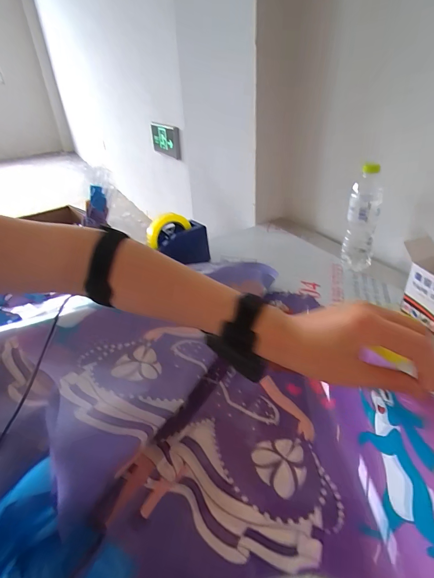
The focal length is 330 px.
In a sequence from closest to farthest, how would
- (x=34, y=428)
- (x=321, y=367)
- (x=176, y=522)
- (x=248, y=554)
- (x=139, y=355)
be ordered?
(x=321, y=367)
(x=248, y=554)
(x=176, y=522)
(x=34, y=428)
(x=139, y=355)

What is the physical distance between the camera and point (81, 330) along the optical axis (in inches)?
19.64

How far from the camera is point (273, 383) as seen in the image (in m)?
0.488

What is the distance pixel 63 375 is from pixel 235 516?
10.70 inches

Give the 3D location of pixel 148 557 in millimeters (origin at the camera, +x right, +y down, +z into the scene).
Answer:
(-68, 265, 320)

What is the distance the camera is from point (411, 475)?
0.304 m

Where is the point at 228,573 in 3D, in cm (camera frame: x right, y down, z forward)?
(1.0, 26.7, 30.4)

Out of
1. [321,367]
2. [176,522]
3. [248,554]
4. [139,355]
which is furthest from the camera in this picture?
[139,355]

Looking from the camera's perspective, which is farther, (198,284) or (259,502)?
(259,502)

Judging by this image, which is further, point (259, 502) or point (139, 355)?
point (139, 355)

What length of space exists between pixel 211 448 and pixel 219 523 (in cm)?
8.2

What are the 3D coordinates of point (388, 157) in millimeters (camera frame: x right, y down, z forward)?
(304, -235, 578)

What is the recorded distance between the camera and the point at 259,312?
0.294 meters

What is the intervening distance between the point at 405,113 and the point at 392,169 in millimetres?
142

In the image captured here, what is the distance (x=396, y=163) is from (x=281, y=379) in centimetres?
43.1

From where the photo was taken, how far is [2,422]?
399 mm

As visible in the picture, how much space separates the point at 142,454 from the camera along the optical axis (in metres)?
0.403

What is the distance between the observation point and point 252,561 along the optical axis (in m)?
0.310

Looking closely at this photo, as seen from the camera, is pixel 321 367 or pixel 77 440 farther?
pixel 77 440

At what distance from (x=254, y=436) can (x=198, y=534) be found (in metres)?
0.126

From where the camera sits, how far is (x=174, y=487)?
0.370m

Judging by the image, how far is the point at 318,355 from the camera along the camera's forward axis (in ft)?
0.889

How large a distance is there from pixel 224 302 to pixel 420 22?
0.311m
